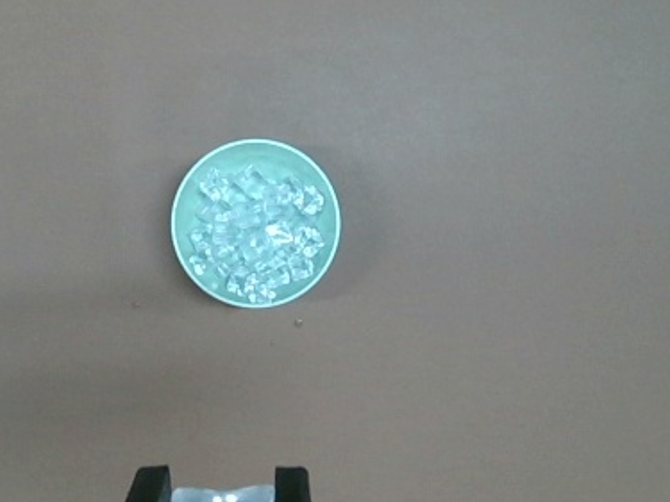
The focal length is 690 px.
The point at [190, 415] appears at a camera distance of 60.4 centimetres.
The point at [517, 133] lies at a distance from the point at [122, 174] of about 34.4 centimetres.
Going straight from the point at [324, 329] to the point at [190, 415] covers 14.1 centimetres.
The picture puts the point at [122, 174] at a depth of 57.9 centimetres.
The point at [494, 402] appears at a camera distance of 63.8 centimetres.
